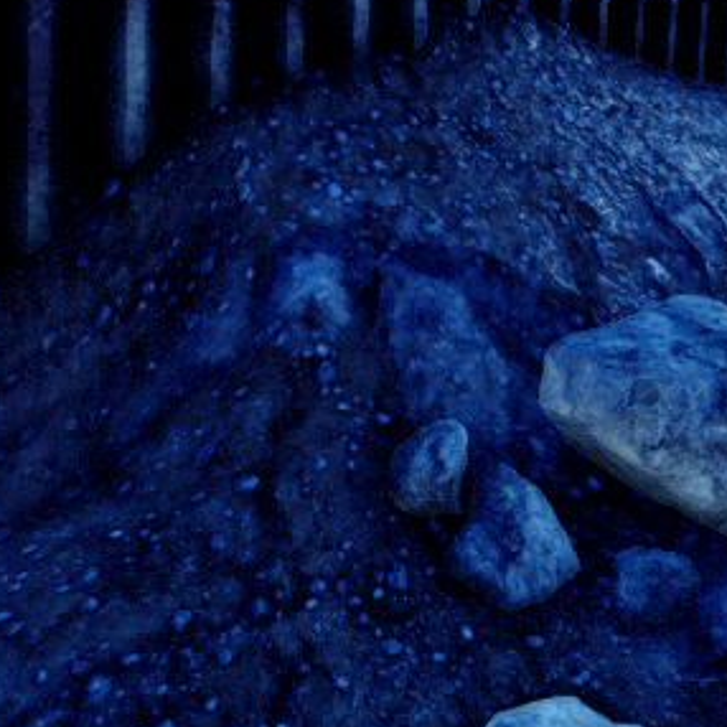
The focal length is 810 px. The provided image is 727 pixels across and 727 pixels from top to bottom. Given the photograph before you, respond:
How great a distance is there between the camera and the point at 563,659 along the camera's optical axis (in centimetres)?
296

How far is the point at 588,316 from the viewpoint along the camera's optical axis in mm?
4480

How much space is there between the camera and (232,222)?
4.72 metres

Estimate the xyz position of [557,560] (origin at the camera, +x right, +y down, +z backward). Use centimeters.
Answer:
(78, 77, -322)

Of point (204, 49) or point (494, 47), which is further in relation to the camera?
point (494, 47)

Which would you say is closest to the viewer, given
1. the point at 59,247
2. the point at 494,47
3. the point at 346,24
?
the point at 59,247

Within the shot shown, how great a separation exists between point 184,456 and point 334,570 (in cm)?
92

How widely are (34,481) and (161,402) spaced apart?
0.62 metres

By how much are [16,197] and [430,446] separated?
2861 millimetres

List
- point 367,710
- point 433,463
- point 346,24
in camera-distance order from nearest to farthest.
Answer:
point 367,710 < point 433,463 < point 346,24

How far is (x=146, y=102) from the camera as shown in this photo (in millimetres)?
4978

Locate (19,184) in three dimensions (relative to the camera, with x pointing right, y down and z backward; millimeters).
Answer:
(-1842, -1009, -4753)

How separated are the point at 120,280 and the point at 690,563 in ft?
10.6

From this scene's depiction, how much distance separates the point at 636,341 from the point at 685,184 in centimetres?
284

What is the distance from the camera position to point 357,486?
3.56 m

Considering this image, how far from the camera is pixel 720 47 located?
306 inches

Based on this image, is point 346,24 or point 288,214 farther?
point 346,24

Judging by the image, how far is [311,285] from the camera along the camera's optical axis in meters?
4.31

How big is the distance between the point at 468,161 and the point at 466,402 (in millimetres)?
1957

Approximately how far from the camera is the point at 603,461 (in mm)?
3568

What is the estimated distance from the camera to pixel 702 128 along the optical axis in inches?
252

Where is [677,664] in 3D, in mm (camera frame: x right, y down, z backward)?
(1150, 1086, -2921)
